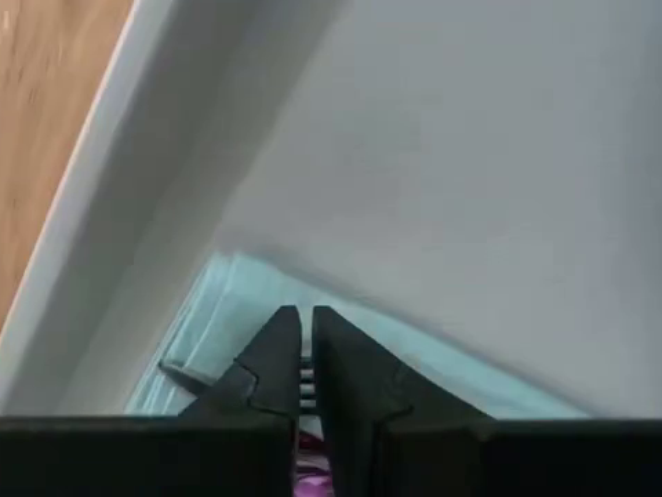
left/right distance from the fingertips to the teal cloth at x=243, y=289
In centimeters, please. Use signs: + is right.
-1.8
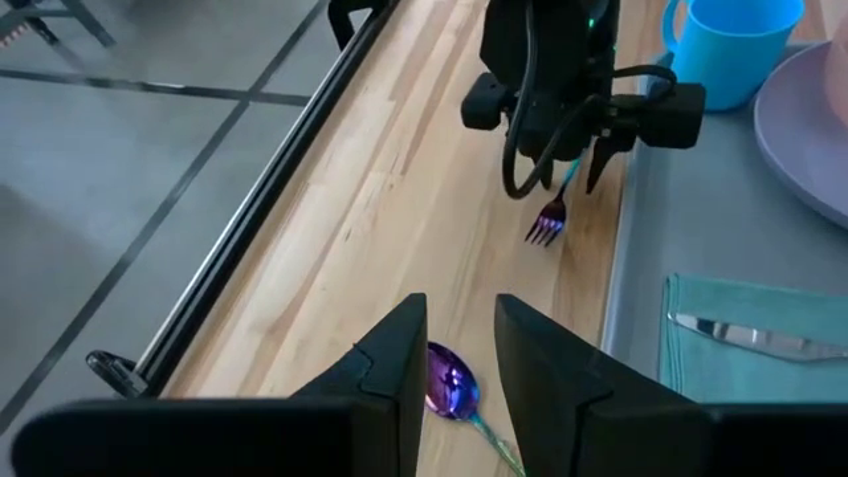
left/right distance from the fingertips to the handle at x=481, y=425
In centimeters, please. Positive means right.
3.0
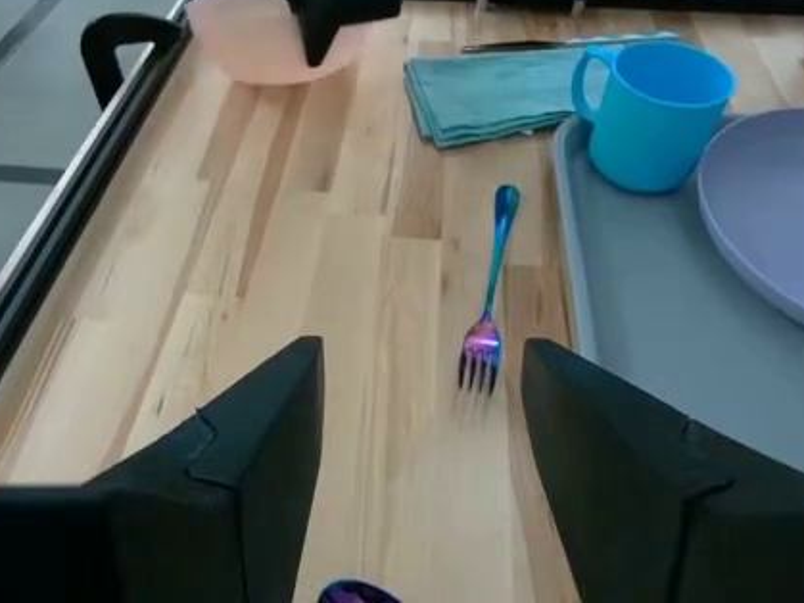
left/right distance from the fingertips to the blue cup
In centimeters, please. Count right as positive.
18.5
